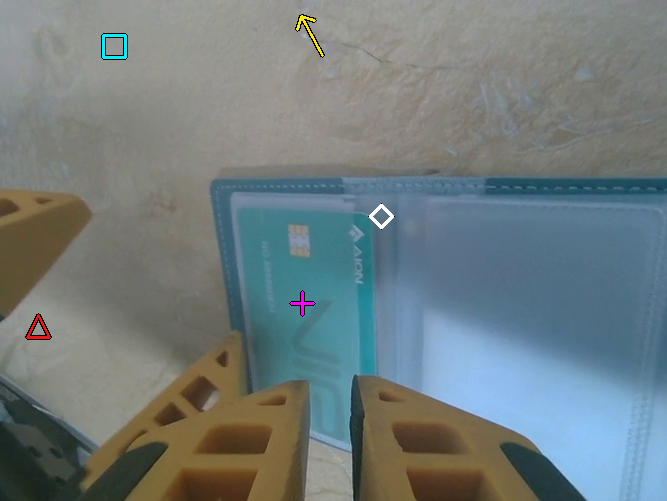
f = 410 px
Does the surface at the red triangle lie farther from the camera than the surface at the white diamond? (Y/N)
Y.

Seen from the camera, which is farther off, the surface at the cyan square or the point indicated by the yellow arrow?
The surface at the cyan square, it's more distant.

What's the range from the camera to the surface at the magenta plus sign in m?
Around 0.147 meters.

